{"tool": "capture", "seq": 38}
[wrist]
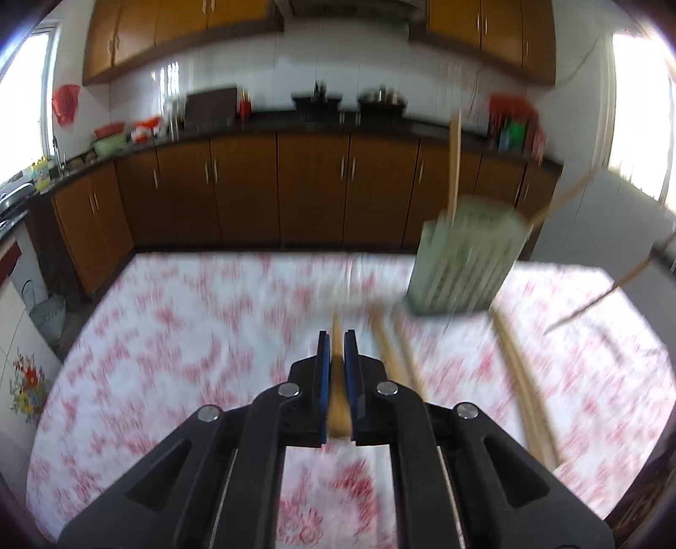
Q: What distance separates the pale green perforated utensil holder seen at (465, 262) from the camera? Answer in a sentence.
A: The camera is separated from the pale green perforated utensil holder seen at (465, 262) by 0.27 m.
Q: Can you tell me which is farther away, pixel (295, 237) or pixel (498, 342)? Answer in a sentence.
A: Seen from the camera, of pixel (295, 237) and pixel (498, 342) the further one is pixel (295, 237).
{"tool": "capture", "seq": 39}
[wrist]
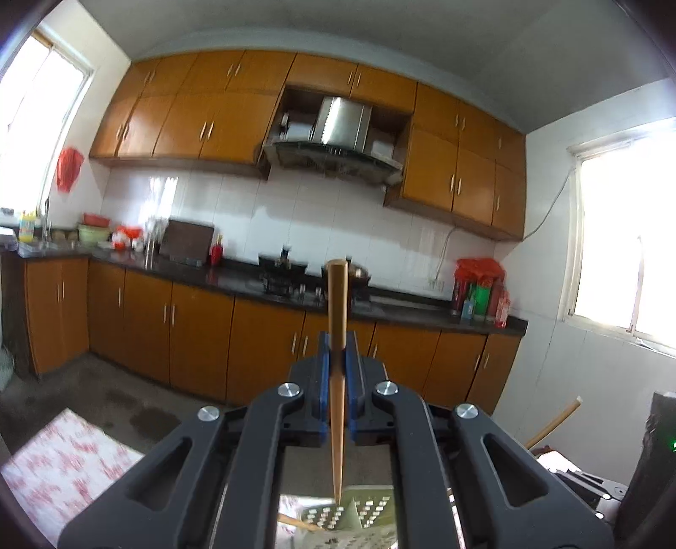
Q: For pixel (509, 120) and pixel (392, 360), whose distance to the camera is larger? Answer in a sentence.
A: Comparing pixel (392, 360) and pixel (509, 120), the more distant object is pixel (509, 120).
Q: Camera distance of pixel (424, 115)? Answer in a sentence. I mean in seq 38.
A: The estimated depth of pixel (424, 115) from the camera is 1.58 m.
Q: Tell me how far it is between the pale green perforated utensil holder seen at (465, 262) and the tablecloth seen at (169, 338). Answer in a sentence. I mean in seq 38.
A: Going straight from the pale green perforated utensil holder seen at (465, 262) to the tablecloth seen at (169, 338) covers 0.36 m.
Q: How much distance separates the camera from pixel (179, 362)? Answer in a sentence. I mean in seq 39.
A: Relative to the camera, pixel (179, 362) sits at a depth of 1.25 m.
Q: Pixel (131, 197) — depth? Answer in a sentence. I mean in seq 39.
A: Relative to the camera, pixel (131, 197) sits at a depth of 1.64 m.
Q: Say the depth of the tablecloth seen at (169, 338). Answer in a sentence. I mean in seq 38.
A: Measured from the camera, the tablecloth seen at (169, 338) is 0.26 m away.
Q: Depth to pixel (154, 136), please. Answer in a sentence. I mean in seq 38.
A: The scene depth at pixel (154, 136) is 1.40 m.
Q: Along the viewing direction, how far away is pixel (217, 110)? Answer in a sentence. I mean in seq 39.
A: The camera's distance to pixel (217, 110) comes out to 1.32 m.
